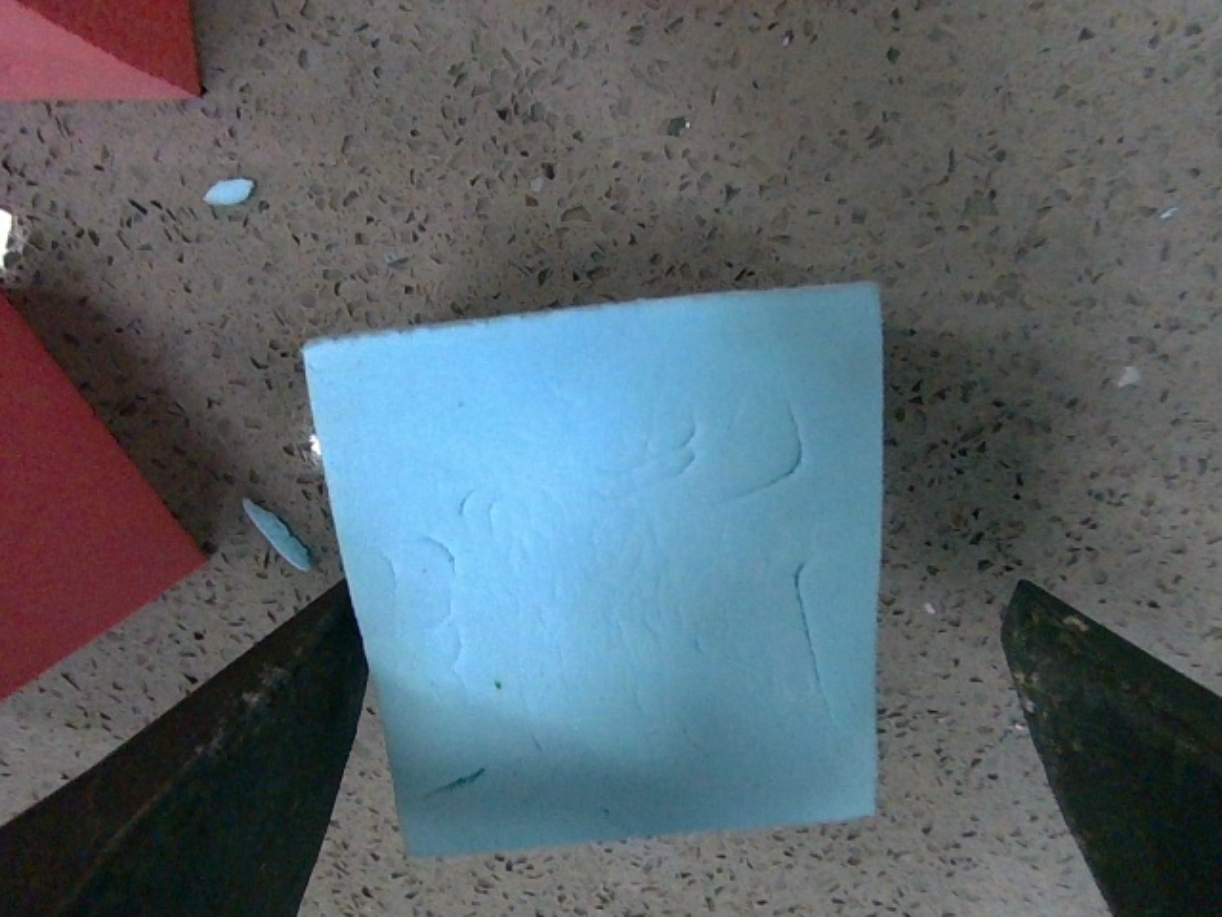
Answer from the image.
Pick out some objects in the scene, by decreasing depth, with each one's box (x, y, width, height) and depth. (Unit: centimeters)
blue foam scrap: [242, 499, 71, 72]; 13.3 cm
red block: [0, 296, 206, 401]; 11.0 cm
light blue foam block: [306, 285, 576, 571]; 7.6 cm

